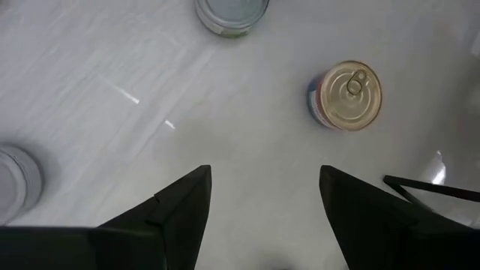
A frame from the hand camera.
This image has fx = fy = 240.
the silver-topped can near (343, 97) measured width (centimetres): 9.2
